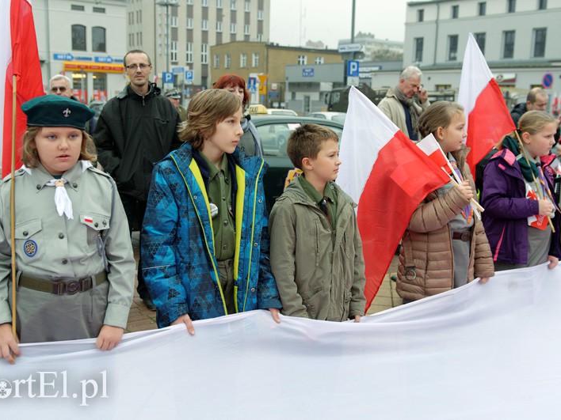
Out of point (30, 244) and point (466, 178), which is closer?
point (30, 244)

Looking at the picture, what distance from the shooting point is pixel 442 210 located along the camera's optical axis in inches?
141

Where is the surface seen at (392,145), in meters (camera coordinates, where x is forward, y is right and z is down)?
(3.79, 0.71, -0.41)

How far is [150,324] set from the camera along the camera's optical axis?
4.78m

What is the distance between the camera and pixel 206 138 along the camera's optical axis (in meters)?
2.98

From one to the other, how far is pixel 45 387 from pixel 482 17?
60807mm

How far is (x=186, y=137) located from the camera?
2.99 m

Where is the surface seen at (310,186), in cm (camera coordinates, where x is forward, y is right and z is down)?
(324, 16, -13)

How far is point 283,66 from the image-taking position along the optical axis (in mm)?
75330

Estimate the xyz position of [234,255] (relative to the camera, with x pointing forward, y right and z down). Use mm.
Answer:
(2965, -229, 227)

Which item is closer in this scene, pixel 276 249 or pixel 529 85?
pixel 276 249

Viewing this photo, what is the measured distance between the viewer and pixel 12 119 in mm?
2745

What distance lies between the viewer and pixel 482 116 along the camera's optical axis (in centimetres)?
456

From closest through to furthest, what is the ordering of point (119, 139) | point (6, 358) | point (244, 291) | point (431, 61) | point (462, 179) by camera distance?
point (6, 358)
point (244, 291)
point (462, 179)
point (119, 139)
point (431, 61)

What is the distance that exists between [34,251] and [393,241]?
2126 millimetres

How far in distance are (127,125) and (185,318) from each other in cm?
257

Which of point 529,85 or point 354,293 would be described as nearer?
point 354,293

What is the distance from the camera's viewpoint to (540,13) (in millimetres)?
51861

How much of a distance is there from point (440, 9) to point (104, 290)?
63747 mm

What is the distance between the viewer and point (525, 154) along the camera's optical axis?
4281 millimetres

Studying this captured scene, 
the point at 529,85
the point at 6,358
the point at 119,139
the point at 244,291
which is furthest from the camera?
the point at 529,85

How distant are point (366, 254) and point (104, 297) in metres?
1.78

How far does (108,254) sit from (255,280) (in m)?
0.71
